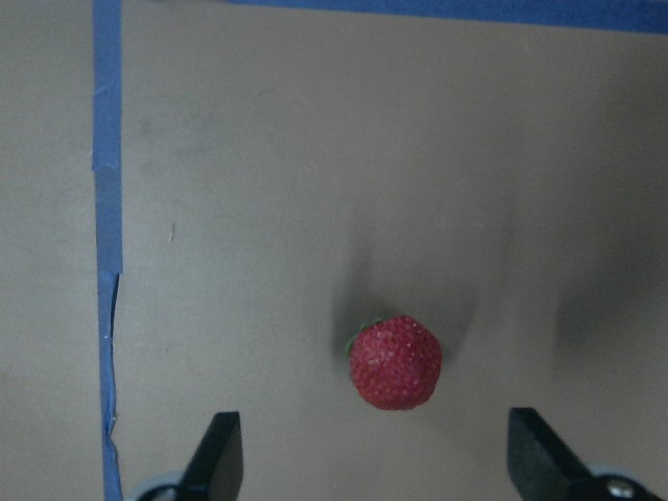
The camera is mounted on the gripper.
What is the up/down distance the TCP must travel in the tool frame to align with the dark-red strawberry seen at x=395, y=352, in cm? Up: 2.5 cm
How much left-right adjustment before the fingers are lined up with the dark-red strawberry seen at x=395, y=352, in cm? Right: 0.7 cm
